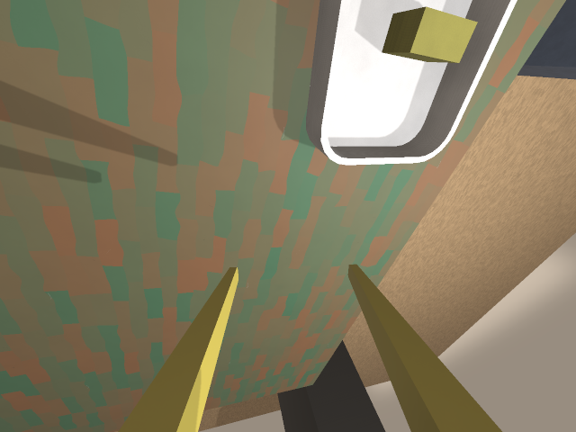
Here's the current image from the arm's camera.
1. Can you tell me whether the tray at [389, 86] or the block at [428, 35] is closer to the camera?
[a] the tray
[b] the block
[b]
2. Taking 46 cm as the threshold, is point [315, 12] beyond it from the camera?
[a] No
[b] Yes
[a]
3. Can you tell me whether point [173, 304] or point [443, 94] is closer to the camera?
[a] point [173, 304]
[b] point [443, 94]
[b]
4. Can you tell how far point [310, 292] is from the camera?
[a] 20 cm
[b] 29 cm
[c] 13 cm
[d] 42 cm
[d]
5. How far apart, point to point, are point [168, 220] and the block at [428, 35]?
[a] 14 cm
[b] 9 cm
[c] 30 cm
[d] 20 cm
[c]
6. Let me know whether point [209, 55] is farther from the camera than 47 cm.
[a] No
[b] Yes
[a]
